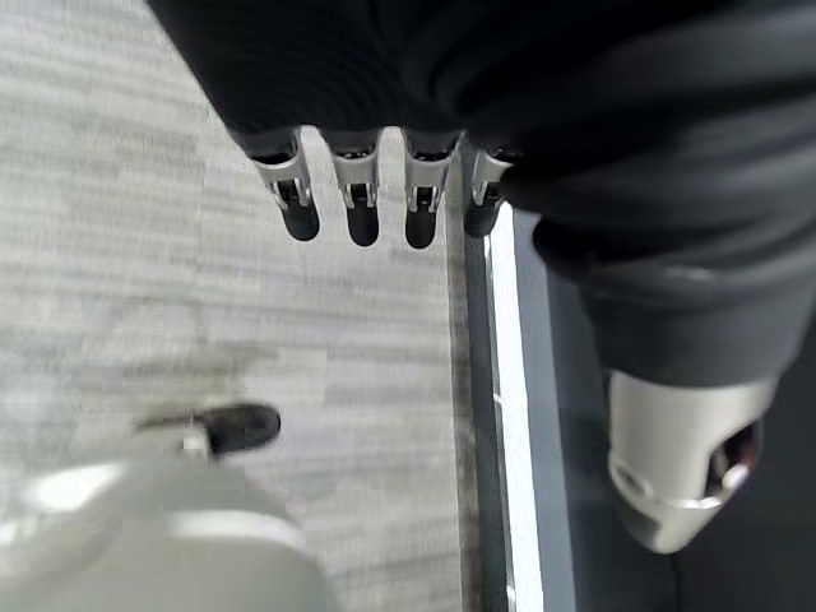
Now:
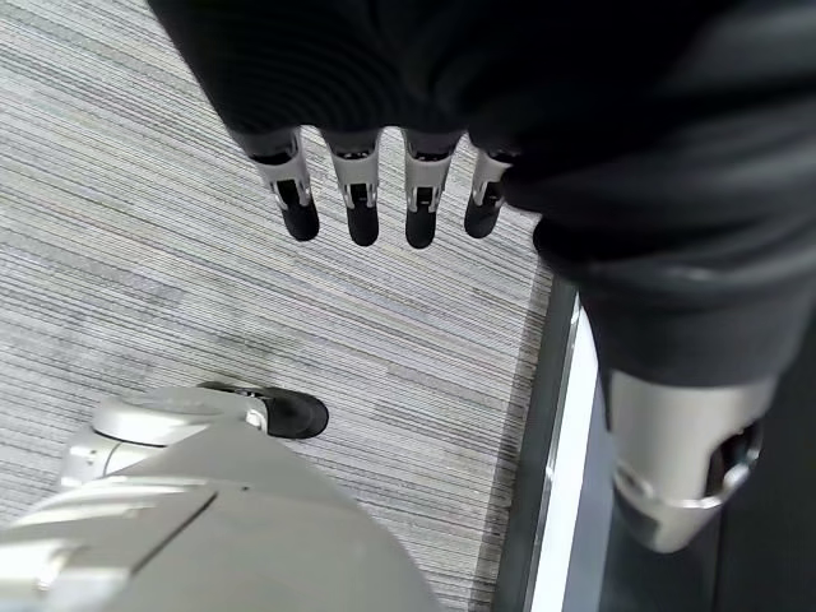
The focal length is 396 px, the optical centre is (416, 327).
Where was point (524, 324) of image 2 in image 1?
[448, 272]
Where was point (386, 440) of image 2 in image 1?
[343, 420]
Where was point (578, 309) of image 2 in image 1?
[491, 246]
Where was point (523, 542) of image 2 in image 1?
[491, 472]
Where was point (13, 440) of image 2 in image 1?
out of view
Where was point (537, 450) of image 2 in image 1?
[485, 388]
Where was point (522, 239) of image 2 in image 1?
hidden
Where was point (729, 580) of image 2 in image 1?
hidden
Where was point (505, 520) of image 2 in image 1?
[474, 457]
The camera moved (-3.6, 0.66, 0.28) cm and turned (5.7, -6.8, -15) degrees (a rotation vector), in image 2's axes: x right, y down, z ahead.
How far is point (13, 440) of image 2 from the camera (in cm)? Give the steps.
Same point in image 1: out of view, so can't triangulate
Estimated depth ≈ 44.6 cm
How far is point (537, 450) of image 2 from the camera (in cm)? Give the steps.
Same point in image 1: (485, 388)
Lens distortion: small
Without the rotation = (485, 388) rotated by (-5.7, 6.8, 15) degrees = (512, 454)
Shift in x = 512 − 537 = -25 px
Pixels from centre = 512 − 416 = 96 px
Depth = (focal length × move right − pixels from centre × move ahead) / shift = (396 × (-3.6) − 96 × 0.28) / (-25) = (-1425.6 − 26.88) / (-25) = -1452.48 / (-25) = 58.1 cm
